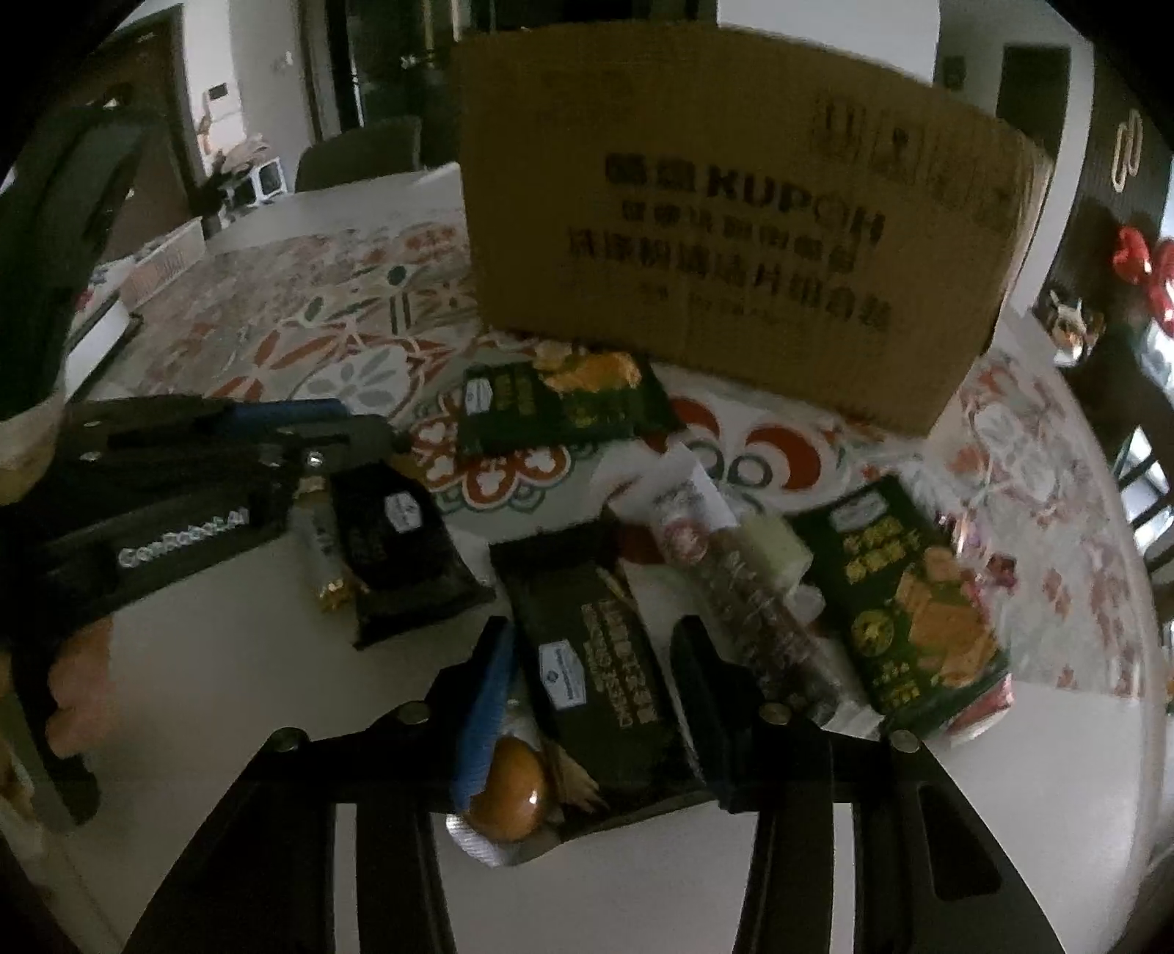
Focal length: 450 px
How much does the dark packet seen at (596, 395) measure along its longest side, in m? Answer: 0.081m
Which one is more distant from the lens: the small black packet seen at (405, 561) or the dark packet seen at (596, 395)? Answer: the dark packet
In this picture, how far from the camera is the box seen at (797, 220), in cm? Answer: 12.2cm
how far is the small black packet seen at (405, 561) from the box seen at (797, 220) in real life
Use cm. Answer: 17.1cm
